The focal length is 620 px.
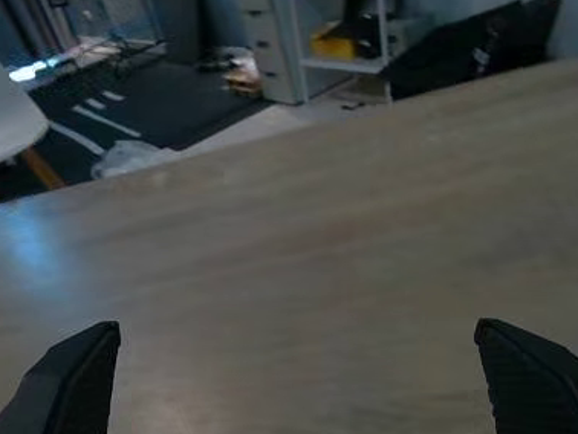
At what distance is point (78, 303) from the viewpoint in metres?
0.459

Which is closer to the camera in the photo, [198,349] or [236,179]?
[198,349]

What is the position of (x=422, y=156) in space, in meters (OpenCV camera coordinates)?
(0.108, -0.049, 0.525)

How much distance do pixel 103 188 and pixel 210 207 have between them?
0.164 metres

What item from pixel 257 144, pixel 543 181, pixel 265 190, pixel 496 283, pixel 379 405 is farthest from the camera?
pixel 257 144

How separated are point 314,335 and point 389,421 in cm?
8.0

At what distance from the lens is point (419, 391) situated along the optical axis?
309 millimetres

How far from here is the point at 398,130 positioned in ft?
1.899

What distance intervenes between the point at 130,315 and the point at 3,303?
13.6 centimetres

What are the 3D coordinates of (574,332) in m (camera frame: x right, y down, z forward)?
(0.142, 0.058, 0.321)

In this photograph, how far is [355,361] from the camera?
0.338m

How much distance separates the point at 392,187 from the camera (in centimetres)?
49.5

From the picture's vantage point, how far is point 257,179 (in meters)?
0.567

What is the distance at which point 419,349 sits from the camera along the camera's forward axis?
0.336 m

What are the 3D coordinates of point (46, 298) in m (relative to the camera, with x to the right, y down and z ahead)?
(-0.192, 0.064, 0.476)

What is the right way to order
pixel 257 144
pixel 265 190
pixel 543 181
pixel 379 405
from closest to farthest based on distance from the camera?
pixel 379 405 → pixel 543 181 → pixel 265 190 → pixel 257 144

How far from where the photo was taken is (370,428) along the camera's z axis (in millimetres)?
295

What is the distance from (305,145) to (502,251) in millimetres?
255

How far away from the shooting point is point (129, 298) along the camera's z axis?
0.447 metres

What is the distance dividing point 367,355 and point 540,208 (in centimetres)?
16.6

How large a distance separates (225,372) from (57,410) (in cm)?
28.6

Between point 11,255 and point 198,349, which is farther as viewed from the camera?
point 11,255

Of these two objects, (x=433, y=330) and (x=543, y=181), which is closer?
(x=433, y=330)
